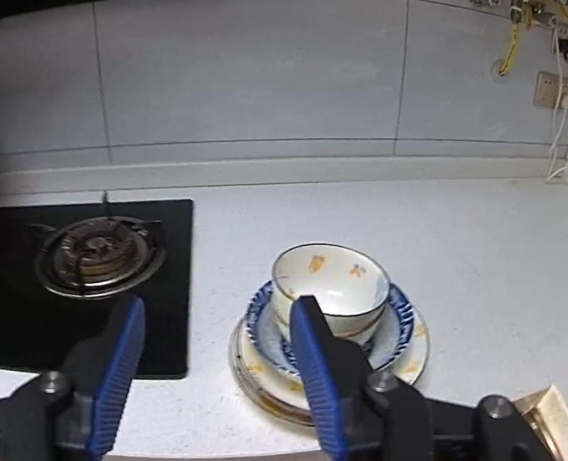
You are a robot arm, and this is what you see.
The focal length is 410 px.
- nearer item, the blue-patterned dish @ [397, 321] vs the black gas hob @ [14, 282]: the blue-patterned dish
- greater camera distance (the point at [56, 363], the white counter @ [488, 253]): the white counter @ [488, 253]
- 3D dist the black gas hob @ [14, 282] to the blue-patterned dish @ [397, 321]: 49.9 centimetres
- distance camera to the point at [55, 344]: 40.3 centimetres
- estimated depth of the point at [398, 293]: 40.6 centimetres
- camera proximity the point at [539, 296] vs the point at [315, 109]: the point at [539, 296]
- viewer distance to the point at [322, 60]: 68.4 centimetres
